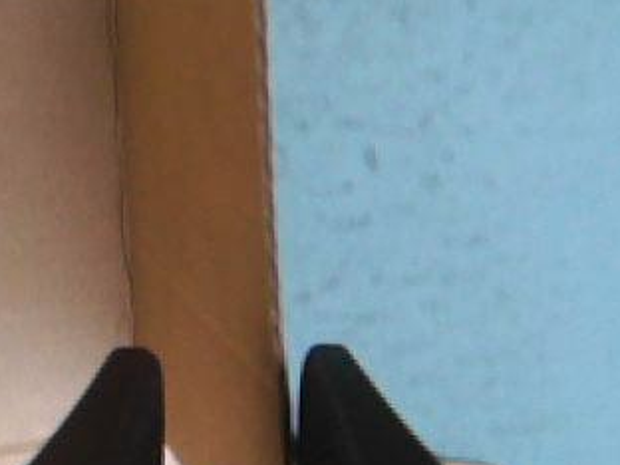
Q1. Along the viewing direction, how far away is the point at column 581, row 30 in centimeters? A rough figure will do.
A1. Around 23 cm

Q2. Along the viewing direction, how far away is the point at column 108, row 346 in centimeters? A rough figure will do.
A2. Around 20 cm

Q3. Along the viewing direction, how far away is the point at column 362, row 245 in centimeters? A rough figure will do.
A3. Around 22 cm

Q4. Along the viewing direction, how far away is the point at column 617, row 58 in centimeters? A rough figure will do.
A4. Around 23 cm

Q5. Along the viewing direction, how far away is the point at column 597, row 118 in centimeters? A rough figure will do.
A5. Around 24 cm

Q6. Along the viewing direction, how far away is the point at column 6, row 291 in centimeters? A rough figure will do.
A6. Around 19 cm

